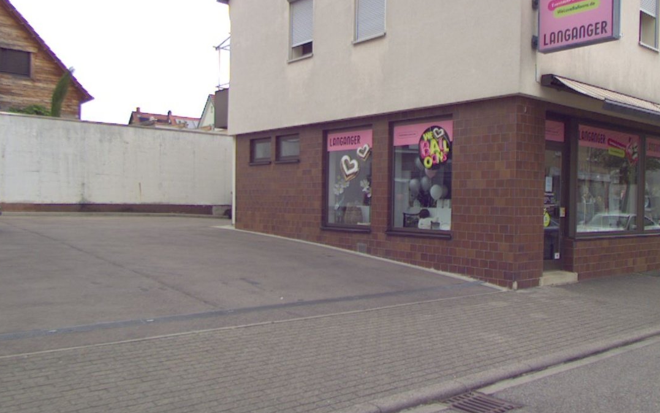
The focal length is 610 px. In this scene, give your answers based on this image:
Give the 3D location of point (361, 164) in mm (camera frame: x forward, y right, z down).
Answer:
(15417, 808, -1026)

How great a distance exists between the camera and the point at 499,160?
10207 millimetres

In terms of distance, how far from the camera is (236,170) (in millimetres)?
17045

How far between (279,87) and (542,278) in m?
7.93

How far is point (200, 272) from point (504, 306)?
4.62 metres

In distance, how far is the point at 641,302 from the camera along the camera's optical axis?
9118 millimetres

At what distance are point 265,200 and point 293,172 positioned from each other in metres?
1.45

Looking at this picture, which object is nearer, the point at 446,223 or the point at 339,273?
the point at 339,273

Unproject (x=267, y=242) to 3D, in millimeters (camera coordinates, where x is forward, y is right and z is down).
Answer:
(13528, -1370, 765)

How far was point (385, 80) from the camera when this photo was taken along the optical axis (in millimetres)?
12115

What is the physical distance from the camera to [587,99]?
11.0 m

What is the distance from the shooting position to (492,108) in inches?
406

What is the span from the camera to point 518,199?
9.94 m

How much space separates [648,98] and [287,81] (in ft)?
26.0

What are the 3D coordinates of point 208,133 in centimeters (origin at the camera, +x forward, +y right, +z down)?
(2361, -469, -271)

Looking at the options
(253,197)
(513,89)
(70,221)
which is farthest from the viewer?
(70,221)

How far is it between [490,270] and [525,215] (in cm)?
109

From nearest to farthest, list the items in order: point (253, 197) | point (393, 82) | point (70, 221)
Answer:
point (393, 82) < point (253, 197) < point (70, 221)

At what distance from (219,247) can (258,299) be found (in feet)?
15.5

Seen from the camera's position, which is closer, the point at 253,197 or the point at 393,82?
the point at 393,82

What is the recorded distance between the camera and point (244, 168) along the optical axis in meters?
16.7

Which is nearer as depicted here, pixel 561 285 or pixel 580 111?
pixel 561 285

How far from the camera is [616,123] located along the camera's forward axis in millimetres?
12106
